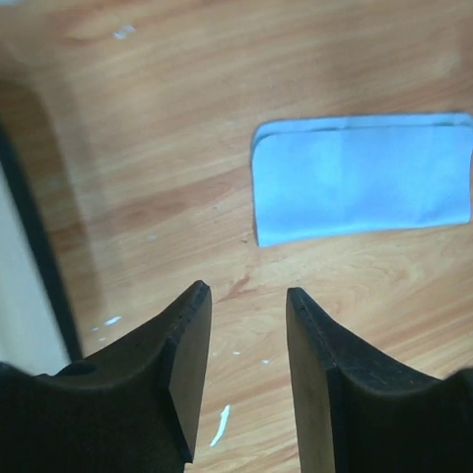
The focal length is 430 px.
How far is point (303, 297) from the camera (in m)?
0.131
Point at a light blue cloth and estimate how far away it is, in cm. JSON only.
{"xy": [355, 174], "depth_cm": 24.9}
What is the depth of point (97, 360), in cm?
8.2
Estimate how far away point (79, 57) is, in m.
0.199
